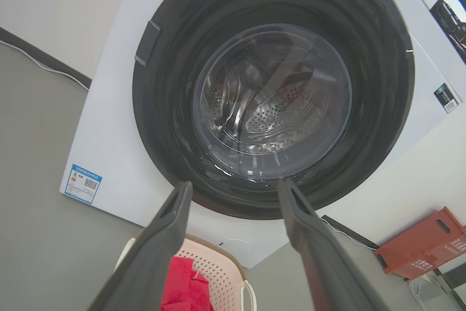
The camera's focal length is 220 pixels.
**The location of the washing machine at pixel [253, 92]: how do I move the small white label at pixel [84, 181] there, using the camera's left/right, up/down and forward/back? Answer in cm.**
38.3 to the right, 18.5 up, 6.8 back

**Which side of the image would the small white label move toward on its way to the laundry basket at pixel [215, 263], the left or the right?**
right

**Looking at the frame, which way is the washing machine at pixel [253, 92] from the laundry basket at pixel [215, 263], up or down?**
up

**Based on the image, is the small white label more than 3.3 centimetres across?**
Yes.

